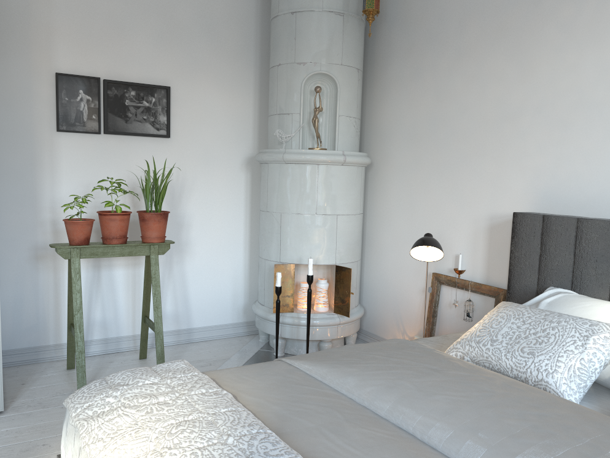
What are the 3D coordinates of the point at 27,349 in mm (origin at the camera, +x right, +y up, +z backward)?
(-1691, -735, -3301)

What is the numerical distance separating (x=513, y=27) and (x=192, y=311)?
266 cm

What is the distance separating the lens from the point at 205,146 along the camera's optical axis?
3761mm

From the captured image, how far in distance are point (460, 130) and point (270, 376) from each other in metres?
1.99

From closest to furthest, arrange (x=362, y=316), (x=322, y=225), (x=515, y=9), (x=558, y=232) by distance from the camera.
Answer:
(x=558, y=232) → (x=515, y=9) → (x=322, y=225) → (x=362, y=316)

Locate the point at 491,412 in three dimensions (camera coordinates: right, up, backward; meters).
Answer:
(0.47, -0.46, -1.36)

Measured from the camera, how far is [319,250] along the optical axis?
3.42 metres

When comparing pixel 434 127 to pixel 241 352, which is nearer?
pixel 434 127

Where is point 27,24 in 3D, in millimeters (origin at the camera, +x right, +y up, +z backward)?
(-1592, 1175, -3147)

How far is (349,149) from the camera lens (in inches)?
138

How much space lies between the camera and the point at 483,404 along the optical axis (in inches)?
55.5

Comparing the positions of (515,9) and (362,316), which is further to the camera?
(362,316)

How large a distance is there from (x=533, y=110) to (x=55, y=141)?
2692mm

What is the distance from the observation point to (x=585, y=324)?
1.77 metres

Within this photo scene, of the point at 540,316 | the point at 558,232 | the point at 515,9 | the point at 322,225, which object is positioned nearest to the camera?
the point at 540,316

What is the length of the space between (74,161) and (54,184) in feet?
0.59

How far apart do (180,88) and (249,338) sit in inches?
71.0

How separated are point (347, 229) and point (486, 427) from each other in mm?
2249

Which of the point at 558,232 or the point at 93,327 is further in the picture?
the point at 93,327

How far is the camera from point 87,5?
10.8ft

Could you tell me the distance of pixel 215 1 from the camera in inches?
146

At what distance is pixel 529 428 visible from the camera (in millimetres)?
1284

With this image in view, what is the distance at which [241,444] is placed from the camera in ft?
3.81
